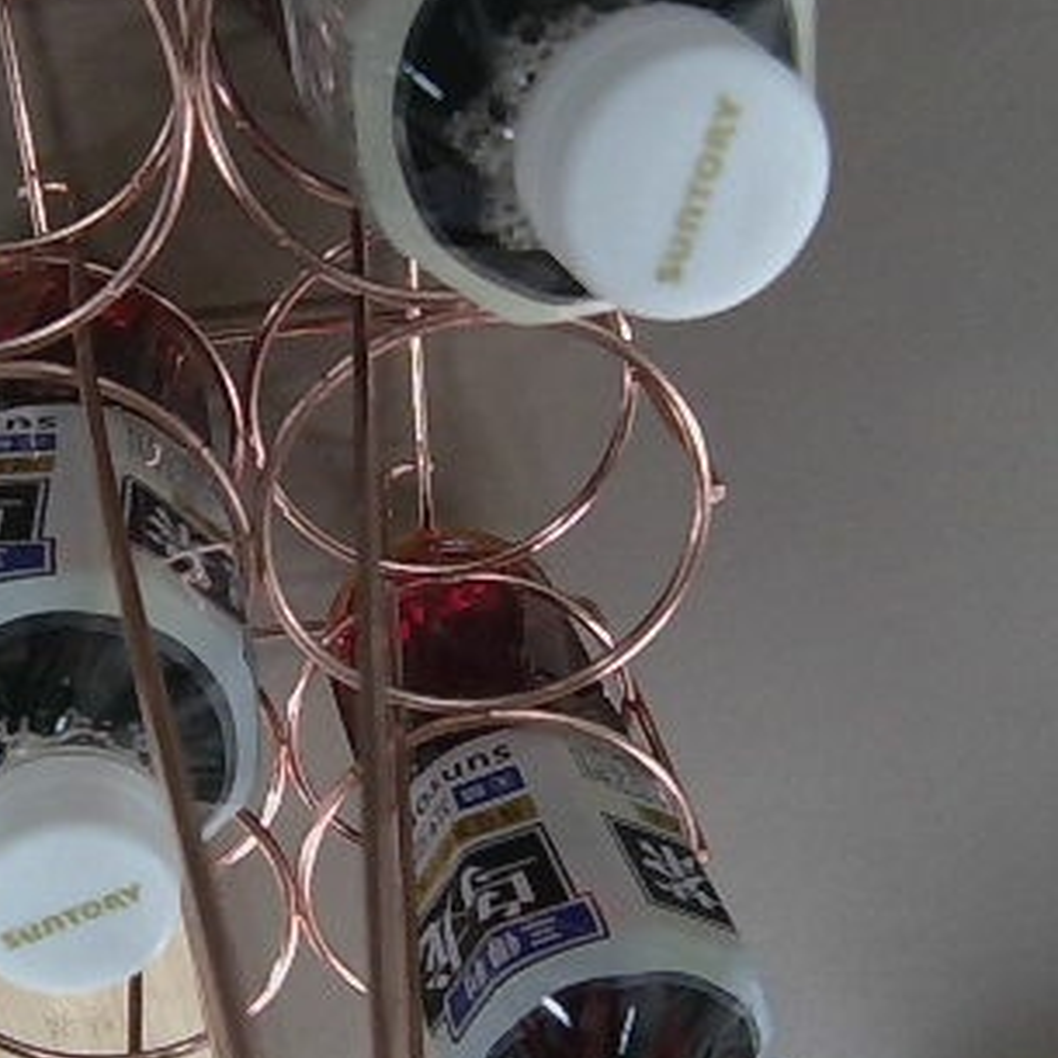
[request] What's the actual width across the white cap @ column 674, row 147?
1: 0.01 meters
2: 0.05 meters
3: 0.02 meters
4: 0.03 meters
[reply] 4
